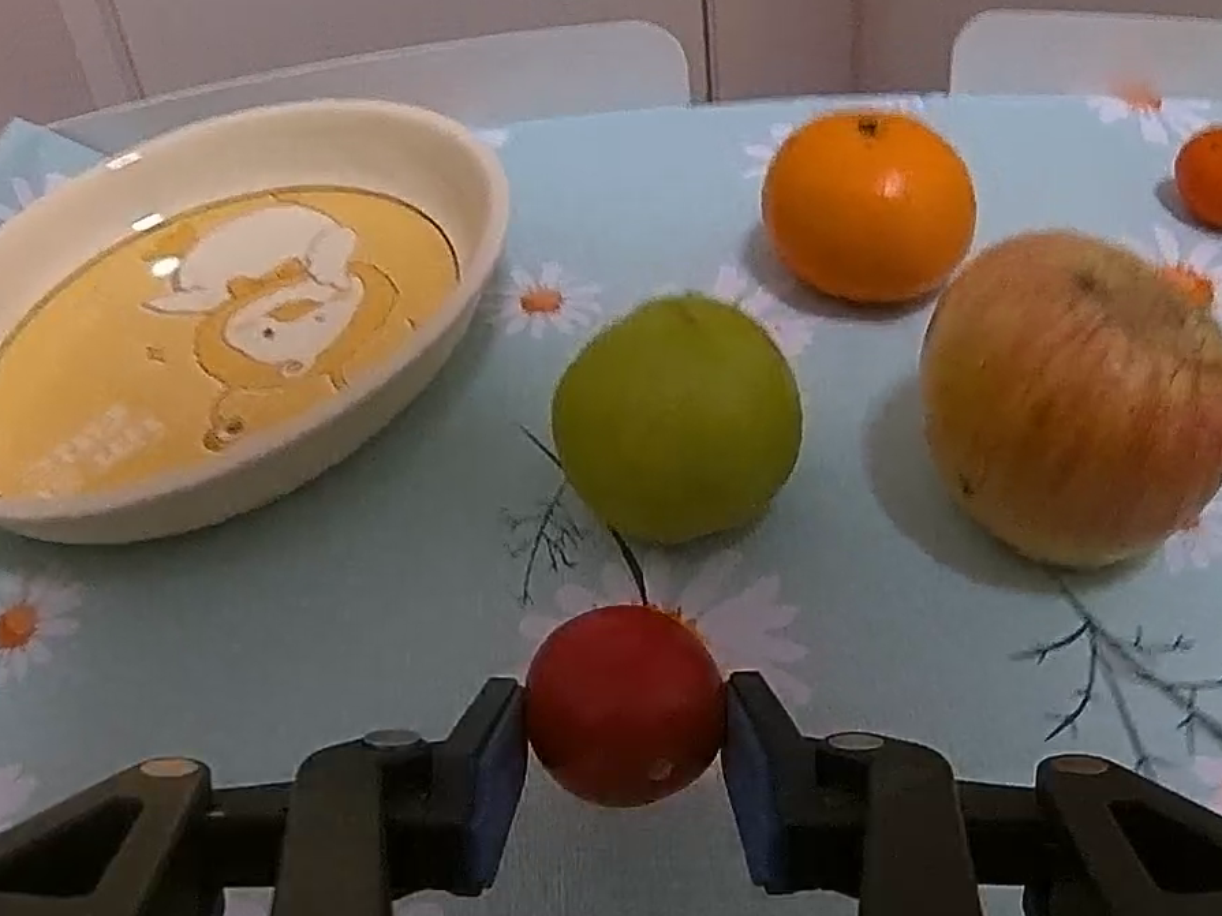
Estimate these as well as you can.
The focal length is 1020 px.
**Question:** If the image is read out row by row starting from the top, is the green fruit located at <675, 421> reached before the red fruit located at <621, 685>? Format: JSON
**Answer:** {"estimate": "yes"}

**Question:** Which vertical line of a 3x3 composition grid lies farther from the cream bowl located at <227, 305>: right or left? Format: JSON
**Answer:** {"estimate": "right"}

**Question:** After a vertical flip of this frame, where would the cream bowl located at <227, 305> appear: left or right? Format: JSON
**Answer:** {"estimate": "left"}

